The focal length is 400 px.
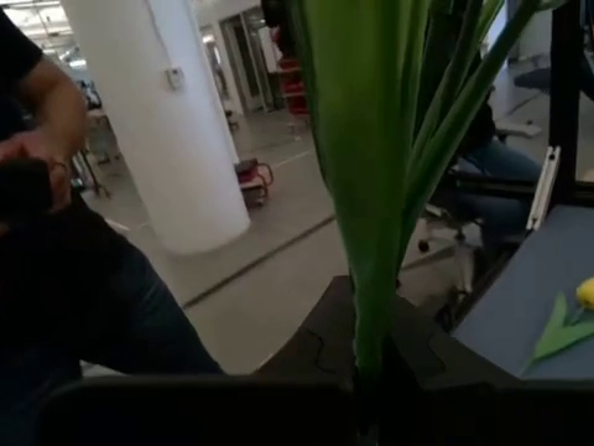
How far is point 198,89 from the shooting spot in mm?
2511

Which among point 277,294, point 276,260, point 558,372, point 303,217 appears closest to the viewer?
point 558,372

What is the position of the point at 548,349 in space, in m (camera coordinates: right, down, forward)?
(0.276, 0.139, 0.423)

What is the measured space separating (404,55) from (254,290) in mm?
2195

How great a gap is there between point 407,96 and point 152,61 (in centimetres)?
254.9

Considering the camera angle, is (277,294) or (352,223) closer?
(352,223)

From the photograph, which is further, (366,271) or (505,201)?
(505,201)

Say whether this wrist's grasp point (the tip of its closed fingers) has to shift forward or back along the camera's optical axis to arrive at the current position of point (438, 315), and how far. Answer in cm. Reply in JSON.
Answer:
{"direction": "forward", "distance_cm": 34.9}

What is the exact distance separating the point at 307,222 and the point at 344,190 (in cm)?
279.8

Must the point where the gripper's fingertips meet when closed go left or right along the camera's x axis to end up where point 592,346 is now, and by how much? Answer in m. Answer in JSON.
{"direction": "right", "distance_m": 0.302}

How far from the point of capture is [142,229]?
127.05 inches

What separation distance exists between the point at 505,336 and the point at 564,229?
0.276 metres

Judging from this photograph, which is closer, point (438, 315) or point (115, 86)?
point (438, 315)

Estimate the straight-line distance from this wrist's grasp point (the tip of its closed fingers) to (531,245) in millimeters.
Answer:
610

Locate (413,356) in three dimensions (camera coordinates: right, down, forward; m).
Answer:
(0.019, 0.021, 0.063)

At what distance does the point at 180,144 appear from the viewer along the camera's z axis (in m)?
2.498

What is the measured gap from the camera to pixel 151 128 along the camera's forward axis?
2.425 meters

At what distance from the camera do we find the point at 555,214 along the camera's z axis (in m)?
0.672

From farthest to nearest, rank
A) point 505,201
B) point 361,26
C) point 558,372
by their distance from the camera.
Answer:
point 505,201, point 558,372, point 361,26

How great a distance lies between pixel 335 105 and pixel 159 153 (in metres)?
2.594

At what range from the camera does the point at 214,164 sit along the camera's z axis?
8.733 feet

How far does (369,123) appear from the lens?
0.065 metres

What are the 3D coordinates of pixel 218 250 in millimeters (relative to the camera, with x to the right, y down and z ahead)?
(-531, 190, 2778)

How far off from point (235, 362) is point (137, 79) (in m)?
1.646

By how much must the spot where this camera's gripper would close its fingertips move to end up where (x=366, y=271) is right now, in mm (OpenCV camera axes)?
(-4, -10, -34)

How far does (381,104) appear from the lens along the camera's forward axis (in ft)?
0.209

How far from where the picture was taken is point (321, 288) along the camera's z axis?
208.0 centimetres
